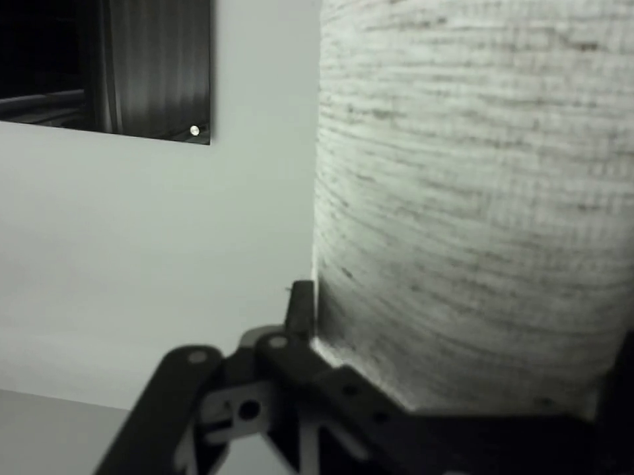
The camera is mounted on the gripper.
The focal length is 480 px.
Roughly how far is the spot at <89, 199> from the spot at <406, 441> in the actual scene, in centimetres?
It's about 161.3 centimetres.
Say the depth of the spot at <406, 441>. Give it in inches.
Depth: 3.0 inches.
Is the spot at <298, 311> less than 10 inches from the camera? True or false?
true
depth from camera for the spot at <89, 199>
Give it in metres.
The depth is 1.516 metres.
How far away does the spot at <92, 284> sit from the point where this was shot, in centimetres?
Its depth is about 161.3 centimetres.
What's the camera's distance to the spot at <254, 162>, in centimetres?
Roughly 138.7 centimetres.
